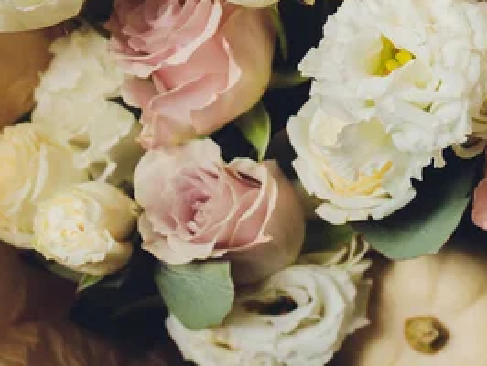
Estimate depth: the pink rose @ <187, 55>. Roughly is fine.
60 cm.
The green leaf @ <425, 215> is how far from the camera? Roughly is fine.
63 cm.
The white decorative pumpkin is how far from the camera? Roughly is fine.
67 cm.
